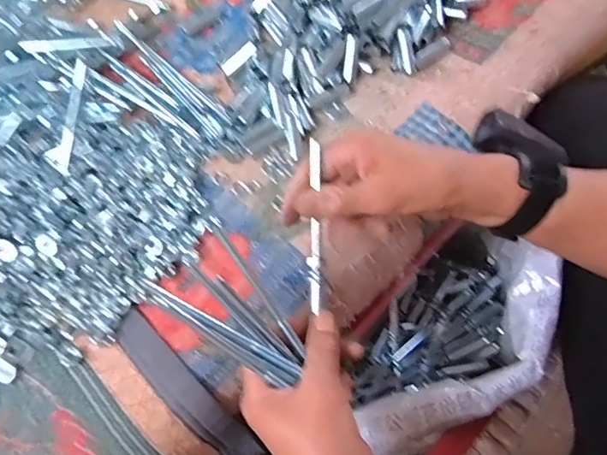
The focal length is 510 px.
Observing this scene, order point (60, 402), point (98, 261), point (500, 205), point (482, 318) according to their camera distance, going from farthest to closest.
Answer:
point (482, 318)
point (98, 261)
point (60, 402)
point (500, 205)

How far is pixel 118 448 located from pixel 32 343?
116mm

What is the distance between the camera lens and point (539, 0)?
1.718 ft

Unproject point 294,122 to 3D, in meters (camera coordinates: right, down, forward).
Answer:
(-0.009, -0.098, 0.480)

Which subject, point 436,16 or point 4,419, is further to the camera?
point 436,16

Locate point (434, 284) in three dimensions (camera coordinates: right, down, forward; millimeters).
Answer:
(164, 71, 637)

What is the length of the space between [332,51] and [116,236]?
26.5 centimetres

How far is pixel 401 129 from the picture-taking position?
1.546 ft

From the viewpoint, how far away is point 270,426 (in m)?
0.32

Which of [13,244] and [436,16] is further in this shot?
[436,16]

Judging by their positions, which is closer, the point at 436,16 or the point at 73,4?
the point at 436,16

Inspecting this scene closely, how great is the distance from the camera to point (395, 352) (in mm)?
553

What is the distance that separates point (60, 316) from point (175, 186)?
0.14 m

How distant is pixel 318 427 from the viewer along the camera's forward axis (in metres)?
0.31

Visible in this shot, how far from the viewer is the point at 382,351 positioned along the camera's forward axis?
1.834 feet

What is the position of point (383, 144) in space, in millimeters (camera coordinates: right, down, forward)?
(54, -56, 347)

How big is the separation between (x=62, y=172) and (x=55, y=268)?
8.7 cm

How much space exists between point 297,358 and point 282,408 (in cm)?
3.5

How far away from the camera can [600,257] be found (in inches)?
14.69

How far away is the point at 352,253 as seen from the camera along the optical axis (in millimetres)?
428

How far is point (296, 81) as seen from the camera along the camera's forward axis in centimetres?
50.4

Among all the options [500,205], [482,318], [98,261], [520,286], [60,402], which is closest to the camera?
[500,205]

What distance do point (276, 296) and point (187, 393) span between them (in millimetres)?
99
